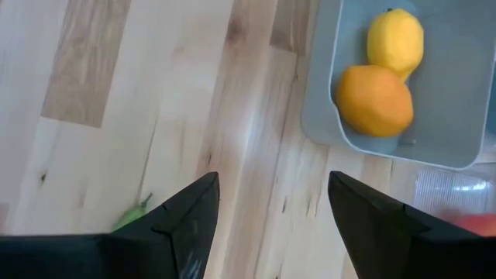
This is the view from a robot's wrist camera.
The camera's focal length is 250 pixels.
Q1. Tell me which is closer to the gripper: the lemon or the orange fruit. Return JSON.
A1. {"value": "orange fruit"}

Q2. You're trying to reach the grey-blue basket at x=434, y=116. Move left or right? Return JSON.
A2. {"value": "right"}

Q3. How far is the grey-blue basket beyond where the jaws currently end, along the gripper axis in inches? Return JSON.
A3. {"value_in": 5.9}

